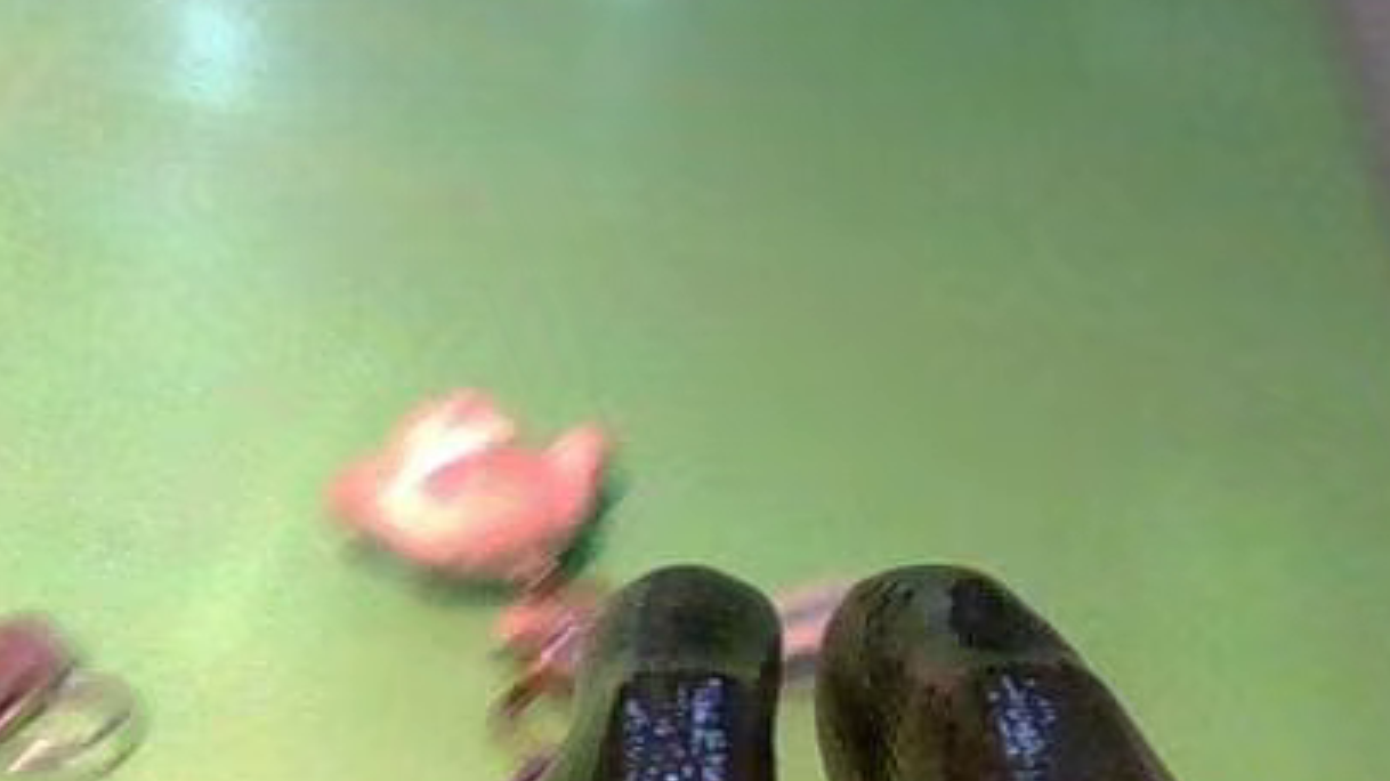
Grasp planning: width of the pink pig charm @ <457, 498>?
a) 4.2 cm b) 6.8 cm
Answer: a) 4.2 cm
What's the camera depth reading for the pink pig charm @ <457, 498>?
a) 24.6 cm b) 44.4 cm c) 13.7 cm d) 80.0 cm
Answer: a) 24.6 cm
